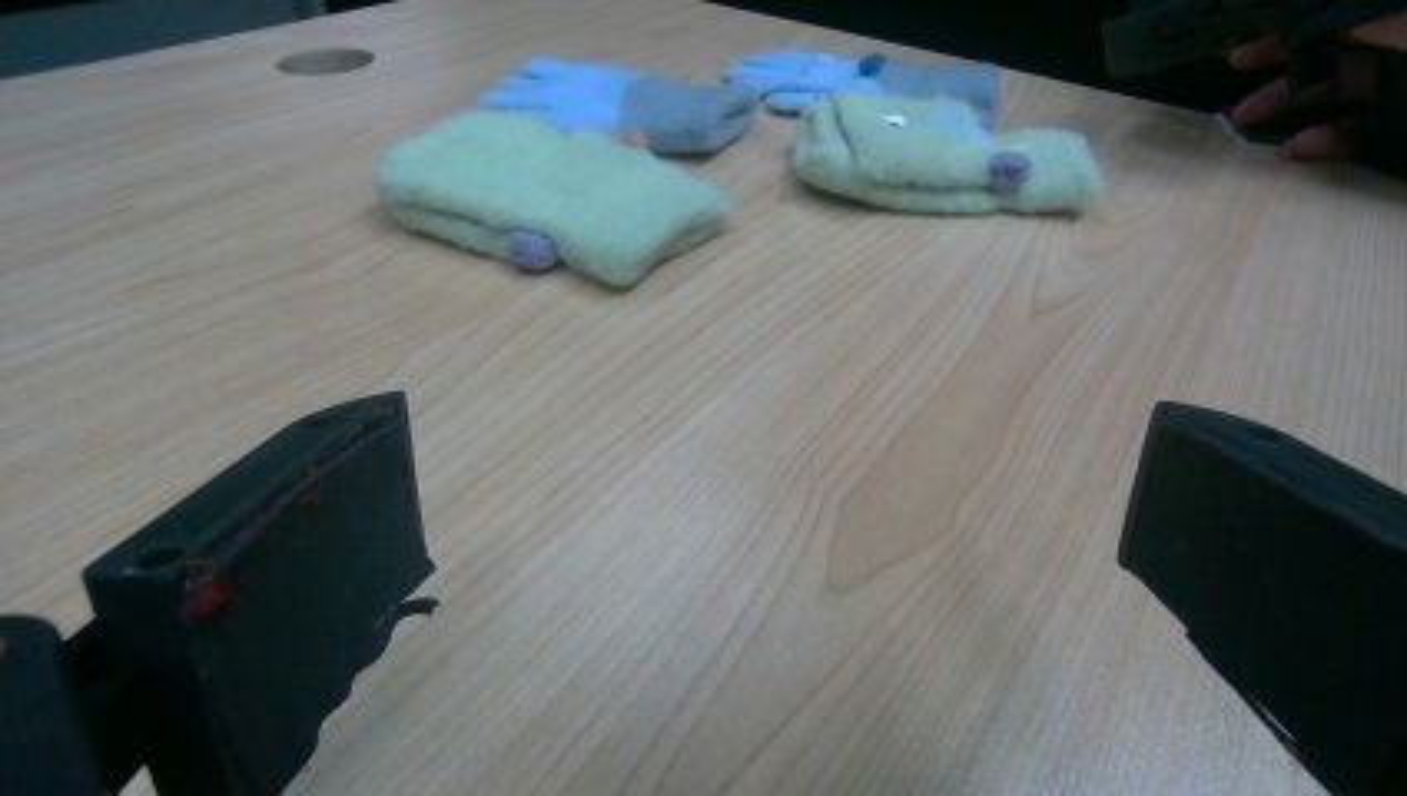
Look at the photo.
Direction check: does moving the fuzzy pale green cloth near (489,180) to the green mitten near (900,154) mean going left or right in the image? Answer: right
Compared to the fluffy light-blue monster glove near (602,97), is the green mitten more to the left or to the right in this photo? Answer: right
